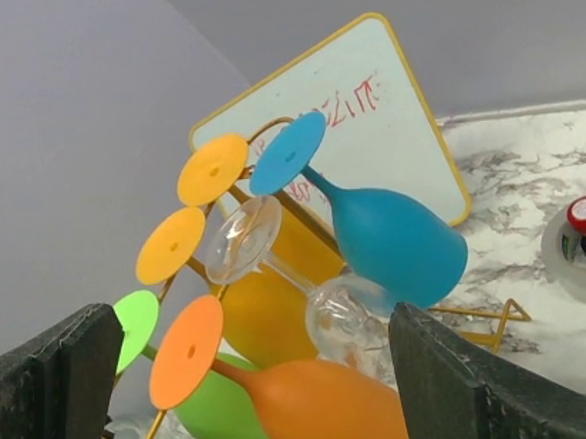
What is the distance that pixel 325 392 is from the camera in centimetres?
35.7

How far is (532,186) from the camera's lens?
689mm

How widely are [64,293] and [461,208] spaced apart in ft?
1.937

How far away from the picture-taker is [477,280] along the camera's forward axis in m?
0.658

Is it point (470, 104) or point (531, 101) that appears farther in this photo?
point (470, 104)

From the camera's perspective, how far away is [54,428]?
101 mm

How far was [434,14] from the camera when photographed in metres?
0.720

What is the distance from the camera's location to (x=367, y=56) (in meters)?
0.696

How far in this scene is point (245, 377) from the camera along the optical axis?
0.359 m

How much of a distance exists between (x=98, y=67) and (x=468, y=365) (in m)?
0.885

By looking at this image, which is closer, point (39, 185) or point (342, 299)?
point (342, 299)

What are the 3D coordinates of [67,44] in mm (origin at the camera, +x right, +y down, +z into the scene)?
(-342, -265, 840)

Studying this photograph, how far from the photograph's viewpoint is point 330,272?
1.772 ft

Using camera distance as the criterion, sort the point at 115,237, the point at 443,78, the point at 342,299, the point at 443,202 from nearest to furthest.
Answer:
the point at 342,299, the point at 443,202, the point at 443,78, the point at 115,237

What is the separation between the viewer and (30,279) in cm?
80.7

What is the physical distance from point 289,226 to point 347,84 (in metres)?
0.283

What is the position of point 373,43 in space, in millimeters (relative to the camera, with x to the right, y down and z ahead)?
(97, -213, 688)

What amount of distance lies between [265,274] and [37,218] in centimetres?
47.4

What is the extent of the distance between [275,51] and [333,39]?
0.242 metres

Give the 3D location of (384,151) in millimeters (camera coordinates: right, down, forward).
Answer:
(116, -86, 716)

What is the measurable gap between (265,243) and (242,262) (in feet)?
0.066

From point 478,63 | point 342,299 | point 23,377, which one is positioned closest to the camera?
point 23,377
